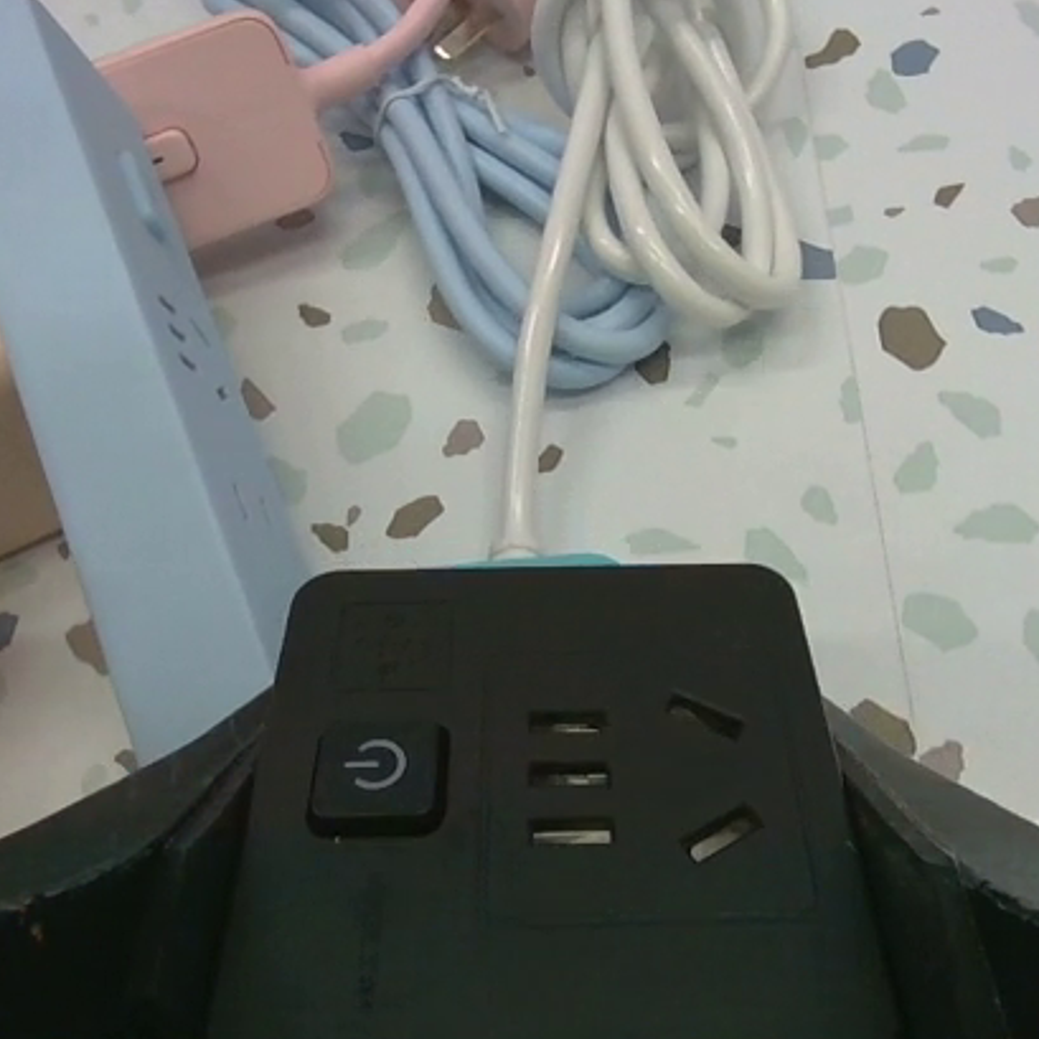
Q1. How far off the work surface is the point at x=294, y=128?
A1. 17 mm

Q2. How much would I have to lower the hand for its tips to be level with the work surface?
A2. 38 mm

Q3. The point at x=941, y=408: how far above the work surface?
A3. 0 mm

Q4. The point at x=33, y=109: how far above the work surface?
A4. 57 mm

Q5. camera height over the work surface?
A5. 181 mm

